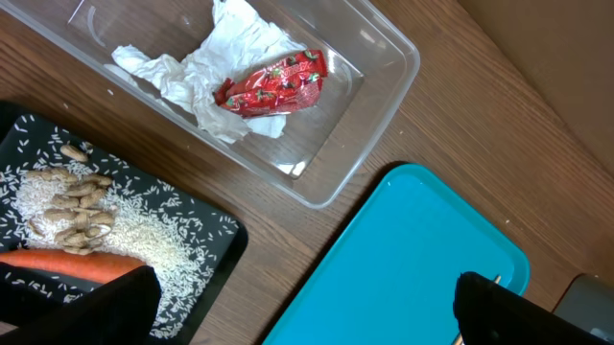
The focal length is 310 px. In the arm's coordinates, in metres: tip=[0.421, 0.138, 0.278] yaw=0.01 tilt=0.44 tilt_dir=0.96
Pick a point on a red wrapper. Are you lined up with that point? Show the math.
Red wrapper: at (280, 90)
Where the gripper would land: (244, 178)
Error right in the picture ~ 0.032 m
Error up in the picture ~ 0.094 m
Picture right, in the arm's axes = (cos(yaw), sin(yaw)) = (cos(0.01), sin(0.01)) = (1.000, 0.010)
Picture up, in the arm's axes = (-sin(yaw), cos(yaw)) = (-0.010, 1.000)
Move = error right * picture right + error up * picture up = 0.032 * (1.000, 0.010) + 0.094 * (-0.010, 1.000) = (0.031, 0.094) m
New position = tip + move = (0.421, 0.138) + (0.031, 0.094) = (0.452, 0.232) m
Distance to move = sqrt(0.031**2 + 0.094**2) = 0.099 m
Lined up (within 0.02 m)? 0.099 >= 0.02, so no
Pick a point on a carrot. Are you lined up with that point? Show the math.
Carrot: at (99, 267)
Where the gripper would land: (244, 178)
Error right in the picture ~ -0.151 m
Error up in the picture ~ -0.089 m
Picture right, in the arm's axes = (cos(yaw), sin(yaw)) = (cos(0.01), sin(0.01)) = (1.000, 0.010)
Picture up, in the arm's axes = (-sin(yaw), cos(yaw)) = (-0.010, 1.000)
Move = error right * picture right + error up * picture up = -0.151 * (1.000, 0.010) + (-0.089) * (-0.010, 1.000) = (-0.150, -0.091) m
New position = tip + move = (0.421, 0.138) + (-0.150, -0.091) = (0.271, 0.047) m
Distance to move = sqrt((-0.150)**2 + (-0.091)**2) = 0.175 m
Lined up (within 0.02 m)? 0.175 >= 0.02, so no
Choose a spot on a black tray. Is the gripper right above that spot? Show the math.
Black tray: at (226, 245)
Where the gripper would land: (244, 178)
Error right in the picture ~ -0.022 m
Error up in the picture ~ -0.080 m
Picture right, in the arm's axes = (cos(yaw), sin(yaw)) = (cos(0.01), sin(0.01)) = (1.000, 0.010)
Picture up, in the arm's axes = (-sin(yaw), cos(yaw)) = (-0.010, 1.000)
Move = error right * picture right + error up * picture up = -0.022 * (1.000, 0.010) + (-0.080) * (-0.010, 1.000) = (-0.021, -0.080) m
New position = tip + move = (0.421, 0.138) + (-0.021, -0.080) = (0.400, 0.058) m
Distance to move = sqrt((-0.021)**2 + (-0.080)**2) = 0.083 m
Lined up (within 0.02 m)? 0.083 >= 0.02, so no
